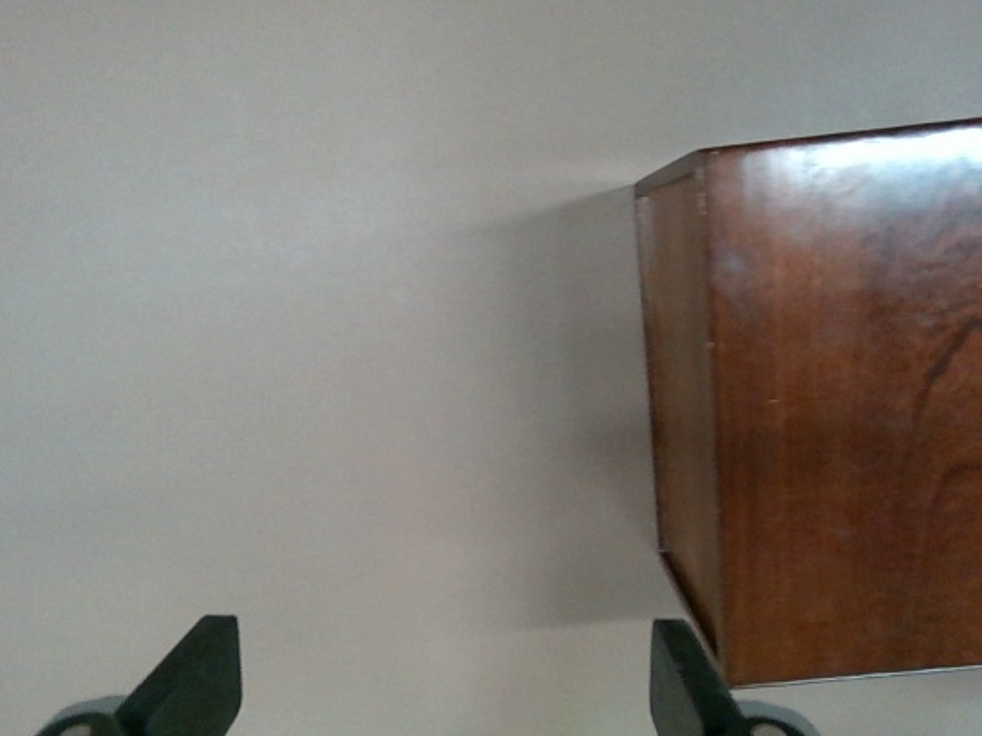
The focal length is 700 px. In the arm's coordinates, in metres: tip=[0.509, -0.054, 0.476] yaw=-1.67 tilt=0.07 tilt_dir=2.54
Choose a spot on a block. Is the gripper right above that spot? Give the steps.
Block: pixel (854, 288)
Spot straight below the gripper: (496, 378)
Error right in the picture ~ 0.217 m
Error up in the picture ~ 0.079 m
Picture right, in the arm's axes = (cos(yaw), sin(yaw)) = (cos(-1.67), sin(-1.67)) = (-0.099, -0.995)
Picture up, in the arm's axes = (-sin(yaw), cos(yaw)) = (0.995, -0.099)
Move = error right * picture right + error up * picture up = 0.217 * (-0.099, -0.995) + 0.079 * (0.995, -0.099) = (0.057, -0.224) m
Goal = tip + move = (0.509, -0.054) + (0.057, -0.224) = (0.566, -0.278) m
Length of the move = sqrt(0.057**2 + (-0.224)**2) = 0.231 m
Lined up (within 0.02 m)? 0.231 >= 0.02, so no
